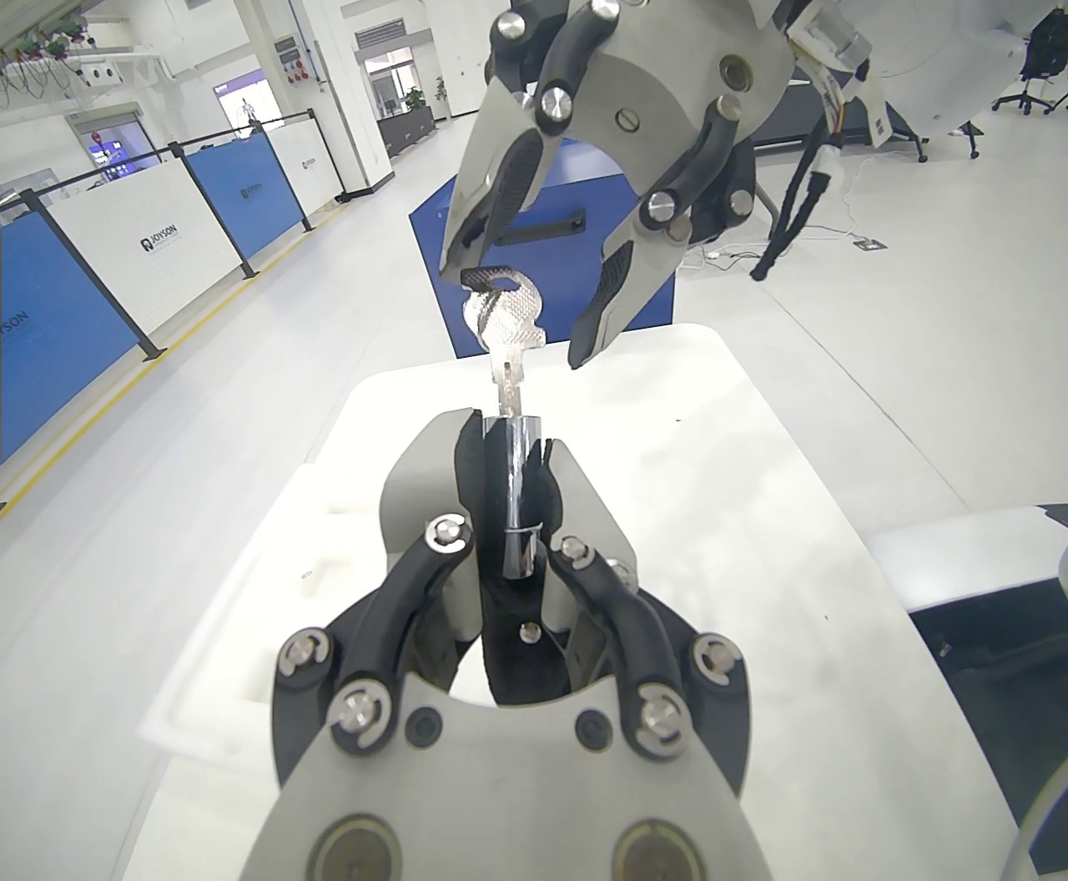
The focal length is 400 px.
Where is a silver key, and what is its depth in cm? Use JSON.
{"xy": [506, 329], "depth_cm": 11.8}
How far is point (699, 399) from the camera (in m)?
0.497
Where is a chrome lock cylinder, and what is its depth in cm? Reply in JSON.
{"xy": [516, 501], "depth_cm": 11.2}
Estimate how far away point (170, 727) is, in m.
0.285
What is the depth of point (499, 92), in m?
0.103
